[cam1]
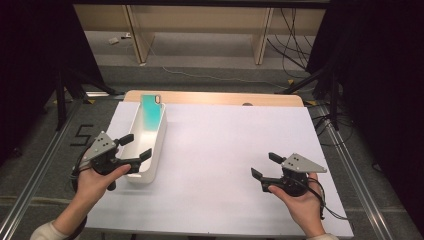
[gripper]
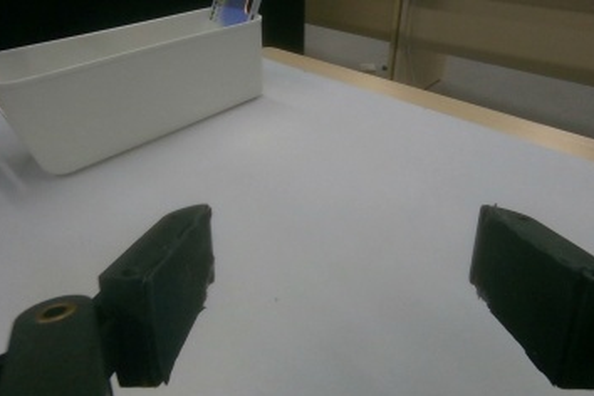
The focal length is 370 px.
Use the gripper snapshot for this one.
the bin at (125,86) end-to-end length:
9.9 inches
